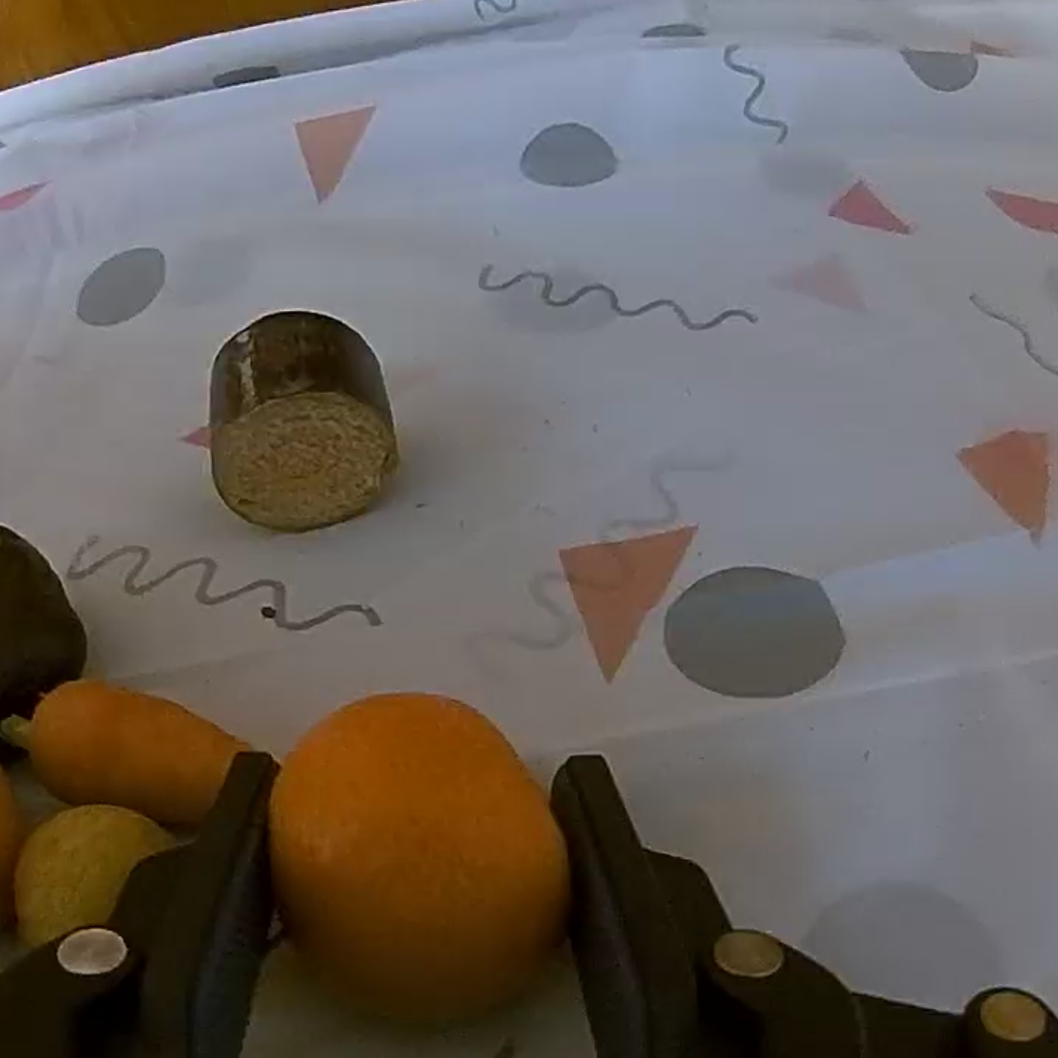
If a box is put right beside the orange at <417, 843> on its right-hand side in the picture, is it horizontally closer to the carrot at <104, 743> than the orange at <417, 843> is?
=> no
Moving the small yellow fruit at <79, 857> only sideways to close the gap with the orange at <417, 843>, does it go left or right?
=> right
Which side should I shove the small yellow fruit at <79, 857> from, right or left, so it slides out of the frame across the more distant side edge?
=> left
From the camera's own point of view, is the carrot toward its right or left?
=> left
